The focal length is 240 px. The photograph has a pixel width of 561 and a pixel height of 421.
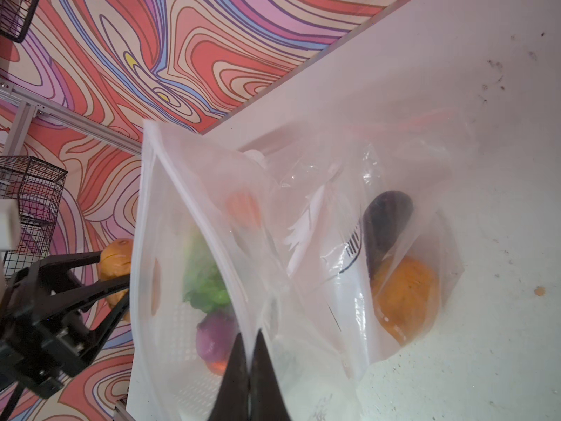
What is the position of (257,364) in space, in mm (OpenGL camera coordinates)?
(-8, -45, -74)

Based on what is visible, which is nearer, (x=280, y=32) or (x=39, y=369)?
(x=39, y=369)

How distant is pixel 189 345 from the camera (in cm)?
10.5

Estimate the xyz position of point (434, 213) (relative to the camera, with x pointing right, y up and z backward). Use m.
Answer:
(0.171, -0.003, -0.293)

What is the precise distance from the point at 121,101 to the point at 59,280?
57.0 centimetres

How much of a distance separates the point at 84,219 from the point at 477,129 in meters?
0.864

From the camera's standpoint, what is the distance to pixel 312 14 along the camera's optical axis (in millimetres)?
428

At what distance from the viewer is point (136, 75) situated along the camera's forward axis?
0.529 meters

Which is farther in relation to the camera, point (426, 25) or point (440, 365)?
point (426, 25)

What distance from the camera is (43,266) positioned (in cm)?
19.5

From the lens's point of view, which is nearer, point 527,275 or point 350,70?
point 527,275

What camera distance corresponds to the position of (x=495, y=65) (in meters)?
0.296

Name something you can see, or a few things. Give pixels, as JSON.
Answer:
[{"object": "zip-top bag", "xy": [290, 218]}, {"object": "dark cucumber", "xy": [383, 222]}]

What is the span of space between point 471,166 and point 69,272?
1.432 feet

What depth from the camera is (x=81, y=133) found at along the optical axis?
649 millimetres

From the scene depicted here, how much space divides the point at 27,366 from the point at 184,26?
1.723 feet

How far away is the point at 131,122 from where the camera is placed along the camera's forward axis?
2.207ft

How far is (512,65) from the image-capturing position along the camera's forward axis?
0.944 ft
